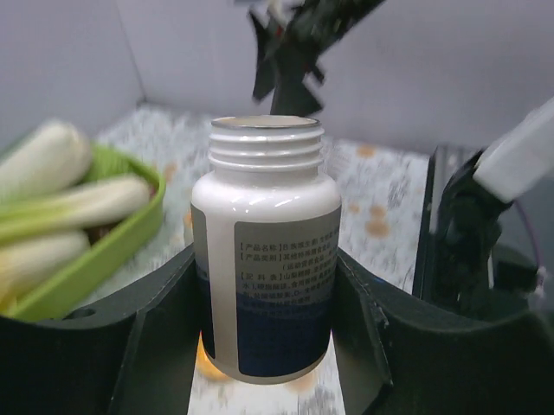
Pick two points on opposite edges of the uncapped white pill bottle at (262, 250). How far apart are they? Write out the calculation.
Real span ~ 4.6 cm
Edges: (195, 250), (337, 250)
Span in the image = 337 - 195 = 142 px
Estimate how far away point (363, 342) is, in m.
0.085
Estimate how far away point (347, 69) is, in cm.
66.7
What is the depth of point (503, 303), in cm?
43.7
